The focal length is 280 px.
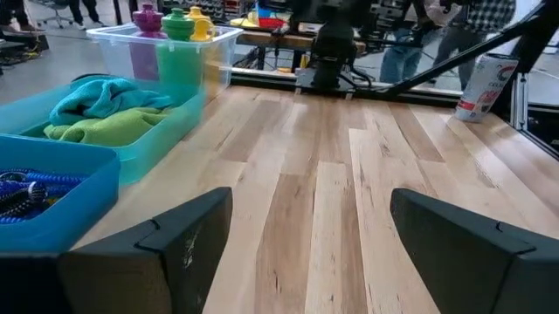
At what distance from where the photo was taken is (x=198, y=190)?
380 millimetres

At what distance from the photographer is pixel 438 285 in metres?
0.09

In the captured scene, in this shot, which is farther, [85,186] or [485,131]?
[485,131]

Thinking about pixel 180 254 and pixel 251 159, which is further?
pixel 251 159

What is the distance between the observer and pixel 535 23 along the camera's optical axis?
0.65 metres

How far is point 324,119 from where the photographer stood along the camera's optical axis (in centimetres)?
61.7

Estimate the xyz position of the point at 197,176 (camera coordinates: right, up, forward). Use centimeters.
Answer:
(-11.8, -2.9, 39.7)

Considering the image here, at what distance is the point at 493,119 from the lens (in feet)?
2.39

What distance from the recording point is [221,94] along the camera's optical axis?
686 mm

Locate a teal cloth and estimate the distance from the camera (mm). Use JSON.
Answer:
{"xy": [96, 94], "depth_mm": 452}

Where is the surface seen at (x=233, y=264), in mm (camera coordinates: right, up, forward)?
(-49, -111, 287)

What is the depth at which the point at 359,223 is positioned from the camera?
353 millimetres

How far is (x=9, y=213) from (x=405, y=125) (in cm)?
67.3

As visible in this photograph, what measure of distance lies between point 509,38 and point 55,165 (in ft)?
3.10

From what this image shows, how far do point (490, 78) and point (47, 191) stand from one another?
0.85 metres

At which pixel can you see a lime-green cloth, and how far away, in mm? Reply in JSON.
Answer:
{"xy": [104, 128], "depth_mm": 396}

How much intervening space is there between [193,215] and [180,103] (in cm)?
53.6

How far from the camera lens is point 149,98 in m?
0.50

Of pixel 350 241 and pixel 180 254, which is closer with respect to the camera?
pixel 180 254
